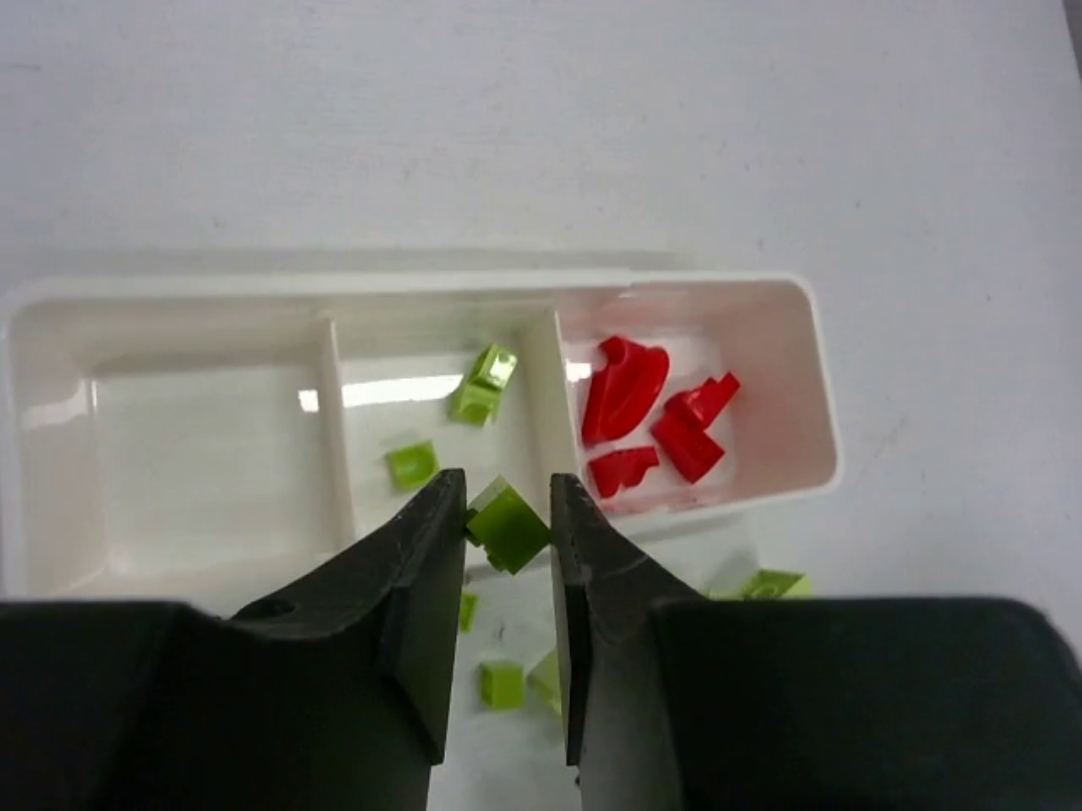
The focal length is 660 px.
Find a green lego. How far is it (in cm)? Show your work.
Pixel: (504, 524)
Endpoints: (477, 498), (531, 558)
Size in pixels = √((531 − 477)² + (558 − 498)²) = 81 px
Actual size ≈ 1.8 cm
Distance from the camera = focal length × actual size / size in pixels = 660 × 1.8 / 81 = 14.7 cm
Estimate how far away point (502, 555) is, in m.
0.145
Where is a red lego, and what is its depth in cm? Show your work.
Pixel: (621, 468)
Endpoints: (594, 481), (656, 454)
Size in pixels = √((656 − 594)² + (481 − 454)²) = 68 px
Actual size ≈ 3.1 cm
Distance from the camera = focal length × actual size / size in pixels = 660 × 3.1 / 68 = 30.1 cm
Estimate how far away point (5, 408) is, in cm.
17.1
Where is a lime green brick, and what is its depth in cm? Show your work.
Pixel: (411, 463)
Endpoints: (390, 473), (437, 459)
Size in pixels = √((437 − 390)² + (473 − 459)²) = 49 px
Actual size ≈ 1.9 cm
Distance from the camera = focal length × actual size / size in pixels = 660 × 1.9 / 49 = 25.6 cm
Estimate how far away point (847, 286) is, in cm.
38.7
